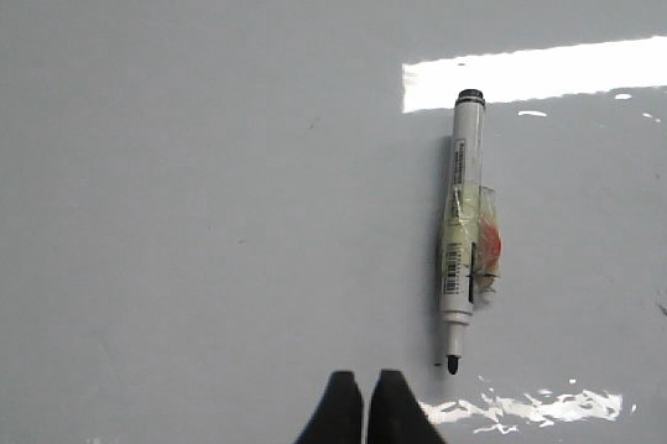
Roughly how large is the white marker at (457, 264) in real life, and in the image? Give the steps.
Actual size ≈ 13.7 cm
Endpoints: (450, 372), (470, 89)
Apparent size = √((470 − 450)² + (372 − 89)²) = 284 px
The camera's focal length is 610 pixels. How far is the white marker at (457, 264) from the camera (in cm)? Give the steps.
Distance = focal length × actual size / apparent size = 610 × 13.7 / 284 = 29.4 cm
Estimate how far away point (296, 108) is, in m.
0.329
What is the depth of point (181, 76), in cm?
33.5
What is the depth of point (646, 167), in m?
0.318
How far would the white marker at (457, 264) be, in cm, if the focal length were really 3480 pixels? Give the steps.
Distance = focal length × actual size / apparent size = 3480 × 13.7 / 284 = 167.9 cm
